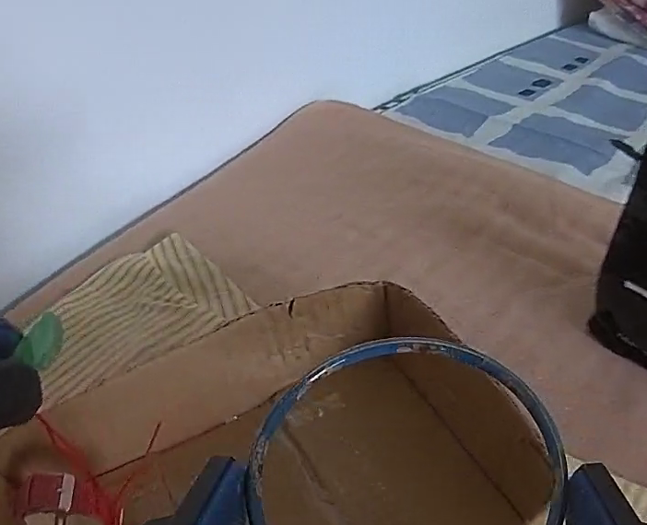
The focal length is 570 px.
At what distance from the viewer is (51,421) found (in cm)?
27.5

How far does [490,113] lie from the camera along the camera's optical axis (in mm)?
663

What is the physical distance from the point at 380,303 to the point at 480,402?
0.290 feet

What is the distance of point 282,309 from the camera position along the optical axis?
1.039ft

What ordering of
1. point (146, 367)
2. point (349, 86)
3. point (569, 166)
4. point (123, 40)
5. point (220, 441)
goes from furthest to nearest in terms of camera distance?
point (349, 86) → point (569, 166) → point (123, 40) → point (220, 441) → point (146, 367)

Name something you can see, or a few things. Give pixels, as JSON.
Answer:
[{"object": "thin blue bangle", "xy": [406, 490]}]

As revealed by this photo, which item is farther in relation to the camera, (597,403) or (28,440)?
(597,403)

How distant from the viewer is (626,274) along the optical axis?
1.036 ft

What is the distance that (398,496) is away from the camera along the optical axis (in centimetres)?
27.8

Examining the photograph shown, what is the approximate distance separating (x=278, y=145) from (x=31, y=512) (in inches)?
16.93

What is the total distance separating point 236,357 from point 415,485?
0.12 metres

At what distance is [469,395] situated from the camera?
0.925 ft

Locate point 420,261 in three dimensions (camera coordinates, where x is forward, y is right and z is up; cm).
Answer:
(43.4, 7.5, 0.1)

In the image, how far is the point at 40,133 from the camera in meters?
0.43

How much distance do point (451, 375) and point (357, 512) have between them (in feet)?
0.29

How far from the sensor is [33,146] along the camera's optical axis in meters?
0.43

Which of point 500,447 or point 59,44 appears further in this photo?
point 59,44

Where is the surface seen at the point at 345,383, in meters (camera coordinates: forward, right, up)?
(0.336, 0.012, -0.073)
